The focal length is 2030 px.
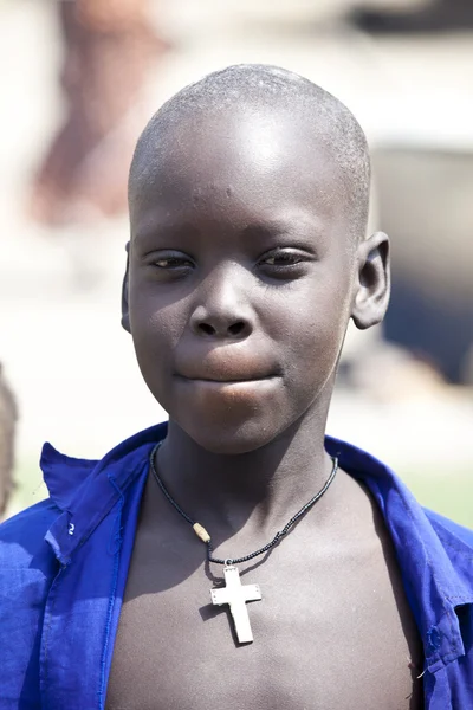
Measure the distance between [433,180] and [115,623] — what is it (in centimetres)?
419

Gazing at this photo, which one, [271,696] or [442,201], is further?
[442,201]

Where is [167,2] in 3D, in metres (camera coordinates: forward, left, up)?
(6.96, 0.24, 1.20)

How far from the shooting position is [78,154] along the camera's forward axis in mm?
6984

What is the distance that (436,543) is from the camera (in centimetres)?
369

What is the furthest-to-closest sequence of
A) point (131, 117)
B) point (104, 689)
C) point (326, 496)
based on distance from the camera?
point (131, 117) > point (326, 496) > point (104, 689)

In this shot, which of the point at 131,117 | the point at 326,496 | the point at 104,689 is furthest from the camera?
the point at 131,117

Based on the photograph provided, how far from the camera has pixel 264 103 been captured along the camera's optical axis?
11.4 ft

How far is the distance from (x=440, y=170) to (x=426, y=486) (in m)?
1.13

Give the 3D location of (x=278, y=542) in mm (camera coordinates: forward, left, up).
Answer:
(3600, -74, -332)

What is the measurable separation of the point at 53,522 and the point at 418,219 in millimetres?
3917

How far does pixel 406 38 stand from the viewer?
713 centimetres

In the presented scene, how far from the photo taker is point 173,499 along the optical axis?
370 cm

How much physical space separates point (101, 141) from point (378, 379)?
1.31 m

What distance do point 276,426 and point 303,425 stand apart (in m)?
0.37

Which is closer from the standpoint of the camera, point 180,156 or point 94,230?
point 180,156

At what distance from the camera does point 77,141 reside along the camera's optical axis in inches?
275

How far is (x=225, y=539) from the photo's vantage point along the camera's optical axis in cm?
359

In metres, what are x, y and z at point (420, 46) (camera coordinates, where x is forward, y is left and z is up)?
(7.13, -0.65, 1.08)

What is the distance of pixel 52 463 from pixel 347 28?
137 inches

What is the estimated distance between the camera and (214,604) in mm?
3383

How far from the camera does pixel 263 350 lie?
3236 millimetres
